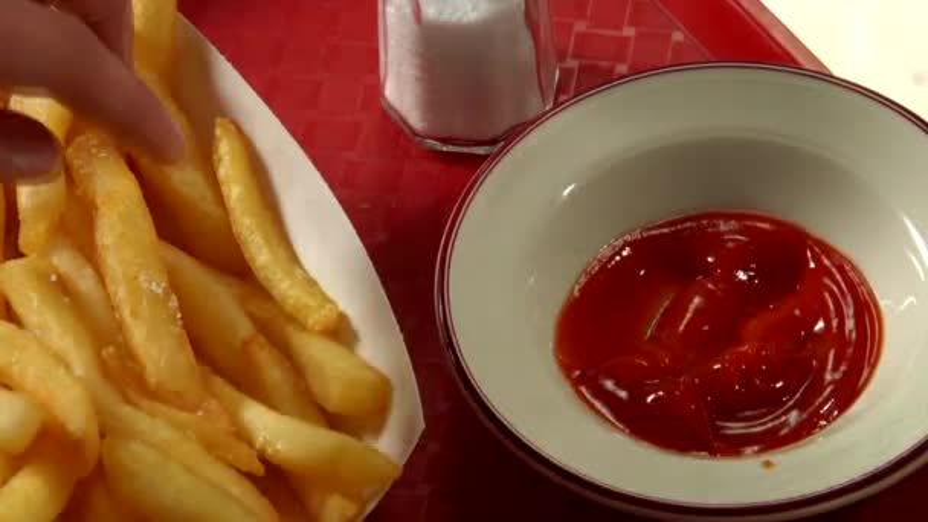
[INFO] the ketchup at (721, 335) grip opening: 7.6 cm
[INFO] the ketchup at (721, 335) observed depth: 52.0 cm
